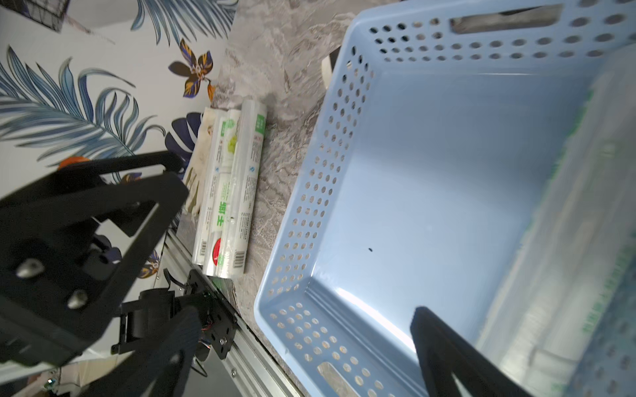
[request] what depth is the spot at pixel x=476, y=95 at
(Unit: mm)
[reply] 223 mm
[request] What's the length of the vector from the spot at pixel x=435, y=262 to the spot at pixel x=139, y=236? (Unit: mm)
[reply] 246 mm
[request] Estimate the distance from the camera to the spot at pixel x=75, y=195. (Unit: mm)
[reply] 100 mm
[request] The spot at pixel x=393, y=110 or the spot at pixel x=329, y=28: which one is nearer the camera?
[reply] the spot at pixel x=393, y=110
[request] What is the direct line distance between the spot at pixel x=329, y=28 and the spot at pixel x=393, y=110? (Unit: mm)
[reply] 196 mm
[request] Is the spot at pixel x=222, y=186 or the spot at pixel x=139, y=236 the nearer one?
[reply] the spot at pixel x=139, y=236
